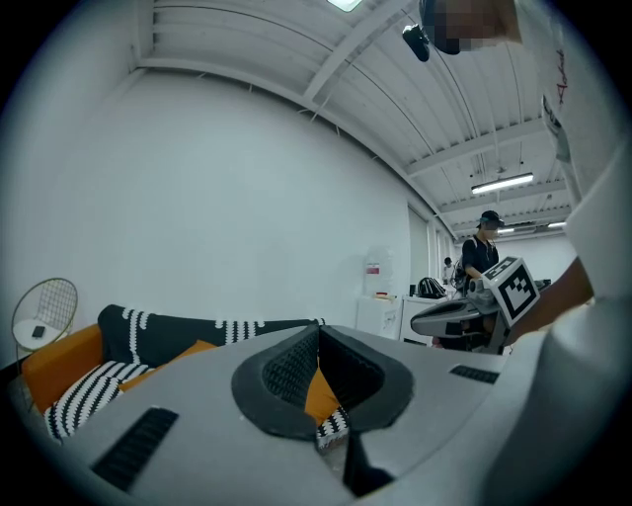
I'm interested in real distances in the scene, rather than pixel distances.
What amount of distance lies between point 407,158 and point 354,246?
2.006 m

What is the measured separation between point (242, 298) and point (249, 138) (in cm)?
128.4

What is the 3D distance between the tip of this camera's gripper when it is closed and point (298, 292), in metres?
1.072

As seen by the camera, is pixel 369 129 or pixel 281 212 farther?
pixel 369 129

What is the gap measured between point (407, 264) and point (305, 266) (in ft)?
6.046

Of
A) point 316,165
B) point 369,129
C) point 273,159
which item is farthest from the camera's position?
point 369,129

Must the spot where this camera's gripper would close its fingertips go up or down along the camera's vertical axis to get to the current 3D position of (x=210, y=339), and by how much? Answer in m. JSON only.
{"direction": "down", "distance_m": 0.469}

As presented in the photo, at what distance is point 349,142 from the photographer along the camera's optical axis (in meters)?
1.743

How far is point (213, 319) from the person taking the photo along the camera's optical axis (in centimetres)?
79.0

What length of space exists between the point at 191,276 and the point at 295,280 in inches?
28.53

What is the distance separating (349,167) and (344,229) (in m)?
0.836

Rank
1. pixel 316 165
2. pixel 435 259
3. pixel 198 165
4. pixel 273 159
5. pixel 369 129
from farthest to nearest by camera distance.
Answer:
pixel 435 259
pixel 369 129
pixel 316 165
pixel 273 159
pixel 198 165

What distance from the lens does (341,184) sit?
1.541 metres

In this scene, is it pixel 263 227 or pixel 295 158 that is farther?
pixel 295 158

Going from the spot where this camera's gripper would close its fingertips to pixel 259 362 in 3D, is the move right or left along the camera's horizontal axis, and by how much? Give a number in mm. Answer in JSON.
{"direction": "left", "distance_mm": 34}

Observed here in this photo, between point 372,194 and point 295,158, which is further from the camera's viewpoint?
point 372,194

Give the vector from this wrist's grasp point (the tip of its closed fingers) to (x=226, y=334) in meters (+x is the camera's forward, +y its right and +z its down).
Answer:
(0.656, -0.567, 0.456)

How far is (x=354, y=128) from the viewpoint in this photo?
1.522m

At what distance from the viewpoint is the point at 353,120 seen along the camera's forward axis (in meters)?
1.521

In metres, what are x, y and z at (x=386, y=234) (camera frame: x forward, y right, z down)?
(1.922, 0.942, -0.236)

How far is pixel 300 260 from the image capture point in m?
1.180

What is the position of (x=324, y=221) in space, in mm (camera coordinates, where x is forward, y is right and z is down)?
(1351, 63, -277)

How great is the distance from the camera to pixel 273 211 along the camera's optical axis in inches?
43.05

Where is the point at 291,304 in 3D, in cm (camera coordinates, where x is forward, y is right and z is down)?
(109.4, -19.7, 40.5)

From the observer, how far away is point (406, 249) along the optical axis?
222.0 centimetres

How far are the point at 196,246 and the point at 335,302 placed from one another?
117.8 cm

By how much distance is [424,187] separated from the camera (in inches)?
108.53
